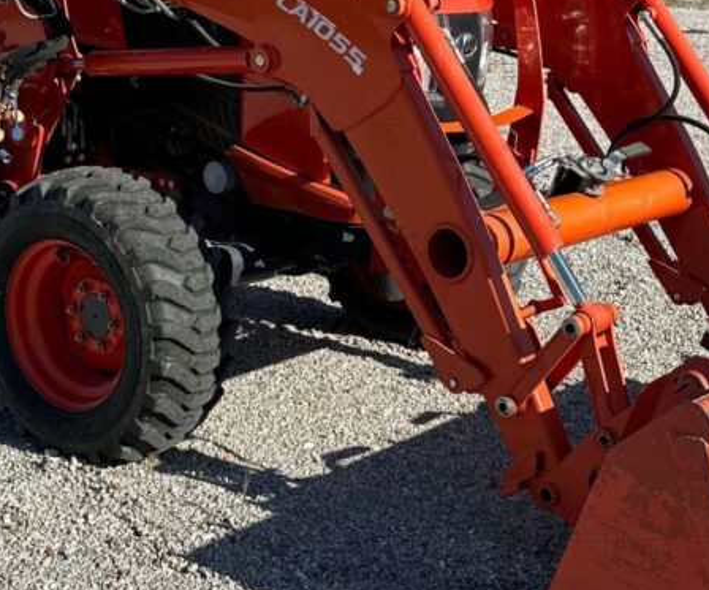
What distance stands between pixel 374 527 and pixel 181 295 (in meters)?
0.89

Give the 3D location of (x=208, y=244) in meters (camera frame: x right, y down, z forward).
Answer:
(-0.47, -0.16, 4.39)

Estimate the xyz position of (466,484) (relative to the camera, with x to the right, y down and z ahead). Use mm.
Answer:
(353, 596, 4458)

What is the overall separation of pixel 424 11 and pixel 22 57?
5.32 ft

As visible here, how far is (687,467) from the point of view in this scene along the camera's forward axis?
3129mm

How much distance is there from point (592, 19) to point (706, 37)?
1320 centimetres

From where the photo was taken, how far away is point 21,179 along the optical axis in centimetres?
496

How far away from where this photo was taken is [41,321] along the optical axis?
15.1 feet

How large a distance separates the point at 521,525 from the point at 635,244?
12.0 feet

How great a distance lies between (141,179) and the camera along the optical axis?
14.7 feet

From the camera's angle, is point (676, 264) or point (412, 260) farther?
point (676, 264)

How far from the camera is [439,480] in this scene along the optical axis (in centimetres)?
448

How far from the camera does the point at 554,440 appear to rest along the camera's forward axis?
3657mm

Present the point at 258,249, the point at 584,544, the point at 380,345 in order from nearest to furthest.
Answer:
the point at 584,544 < the point at 258,249 < the point at 380,345

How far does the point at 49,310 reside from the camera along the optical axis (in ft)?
15.1

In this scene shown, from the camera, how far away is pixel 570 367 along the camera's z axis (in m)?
3.63

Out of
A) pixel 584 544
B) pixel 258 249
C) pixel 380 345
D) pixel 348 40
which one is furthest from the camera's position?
pixel 380 345

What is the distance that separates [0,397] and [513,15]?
2.17 meters

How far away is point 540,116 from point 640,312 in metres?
1.77

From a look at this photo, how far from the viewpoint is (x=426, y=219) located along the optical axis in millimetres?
3843

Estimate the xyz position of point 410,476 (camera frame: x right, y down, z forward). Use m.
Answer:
(0.18, 0.58, 4.49)

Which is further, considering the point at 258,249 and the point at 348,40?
the point at 258,249

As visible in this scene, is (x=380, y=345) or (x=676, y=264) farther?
(x=380, y=345)
